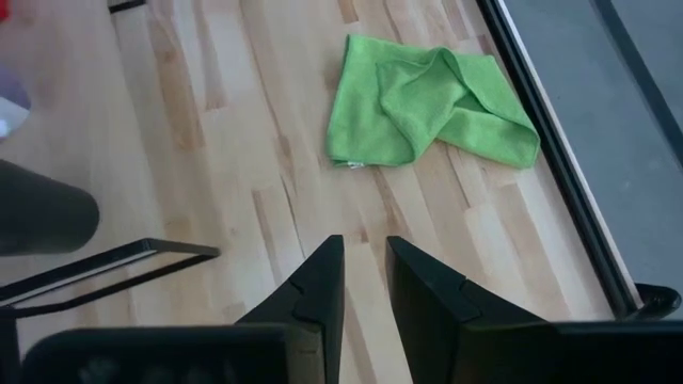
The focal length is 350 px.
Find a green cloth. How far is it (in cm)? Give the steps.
Position in the image: (421, 95)
Opposite edges: (336, 100), (518, 102)
Size in pixels = √((518 - 336)² + (102 - 100)²) = 182 px
Actual size ≈ 25.6 cm
Depth = focal length × actual size / size in pixels = 350 × 25.6 / 182 = 49.2 cm
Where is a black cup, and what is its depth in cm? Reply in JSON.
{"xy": [48, 209], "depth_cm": 25.0}
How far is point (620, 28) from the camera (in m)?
1.590
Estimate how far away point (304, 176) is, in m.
0.473
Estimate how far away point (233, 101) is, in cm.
49.3
